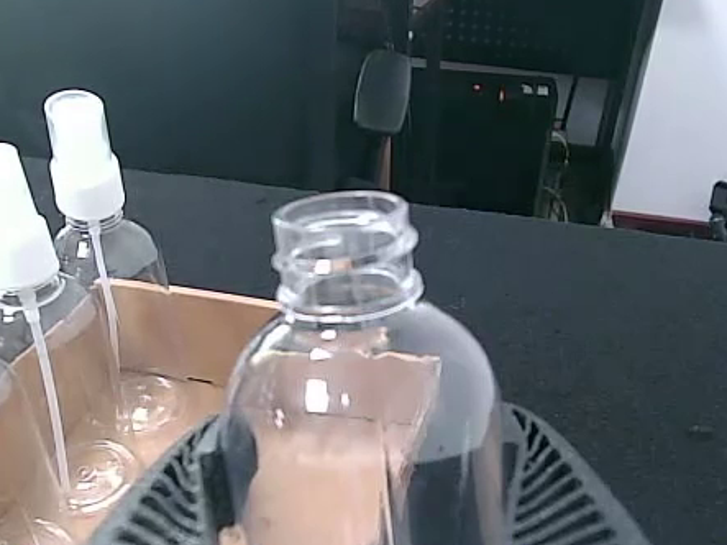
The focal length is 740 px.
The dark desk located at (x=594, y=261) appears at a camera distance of 437 millimeters.
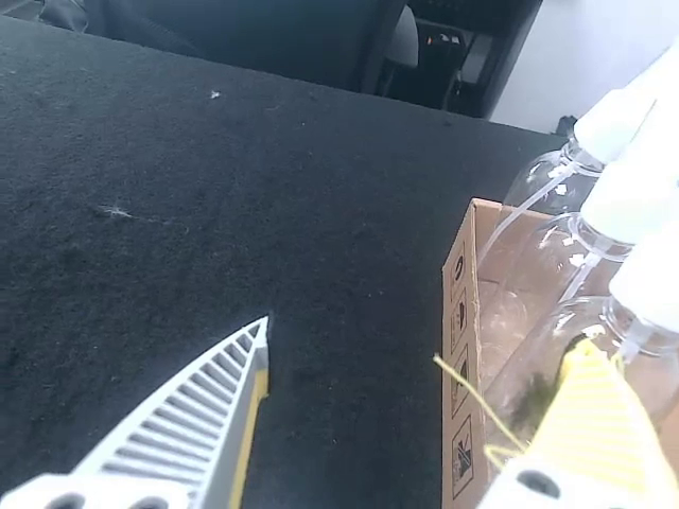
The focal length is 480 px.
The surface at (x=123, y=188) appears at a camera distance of 303 millimeters.
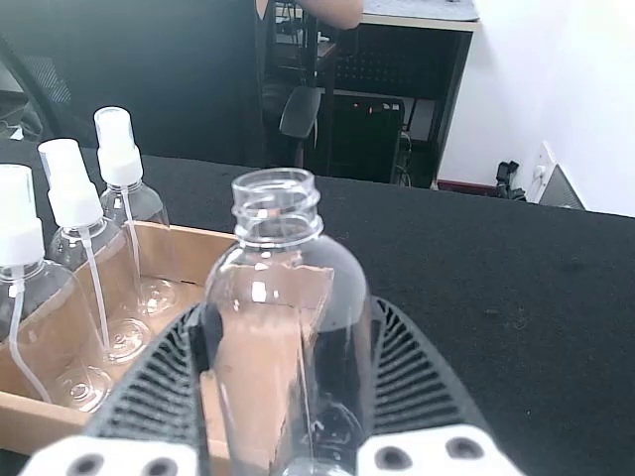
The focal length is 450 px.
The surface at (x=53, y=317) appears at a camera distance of 220 millimeters.
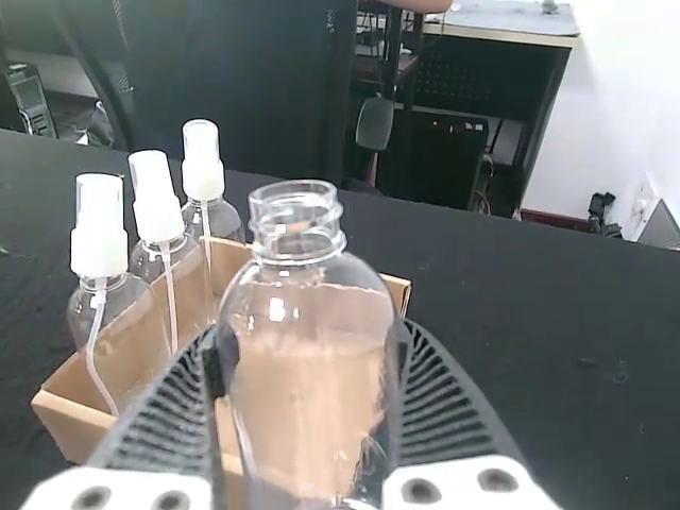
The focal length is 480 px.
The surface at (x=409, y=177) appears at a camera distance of 1446 millimeters.
